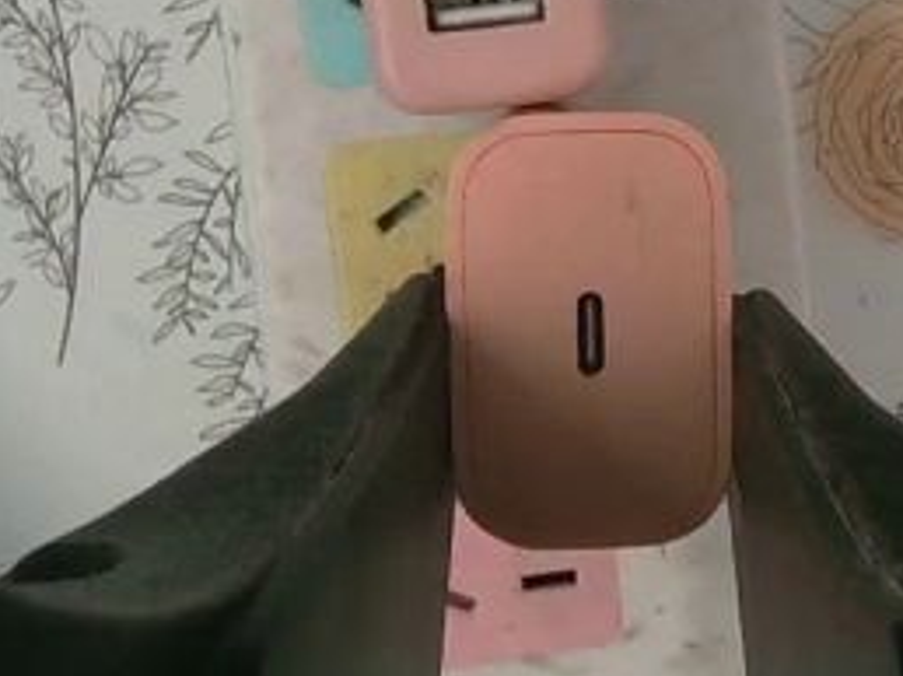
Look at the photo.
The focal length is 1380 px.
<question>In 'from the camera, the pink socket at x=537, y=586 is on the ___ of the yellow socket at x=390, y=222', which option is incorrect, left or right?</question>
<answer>left</answer>
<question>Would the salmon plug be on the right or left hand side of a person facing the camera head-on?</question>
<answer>left</answer>
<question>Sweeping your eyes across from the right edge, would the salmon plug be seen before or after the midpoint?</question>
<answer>before</answer>
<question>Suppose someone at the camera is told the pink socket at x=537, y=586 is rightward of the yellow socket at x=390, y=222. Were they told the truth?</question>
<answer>yes</answer>
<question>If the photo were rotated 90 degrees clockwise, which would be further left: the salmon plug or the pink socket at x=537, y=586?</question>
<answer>the pink socket</answer>
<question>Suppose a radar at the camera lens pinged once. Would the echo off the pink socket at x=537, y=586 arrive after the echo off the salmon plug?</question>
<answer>yes</answer>
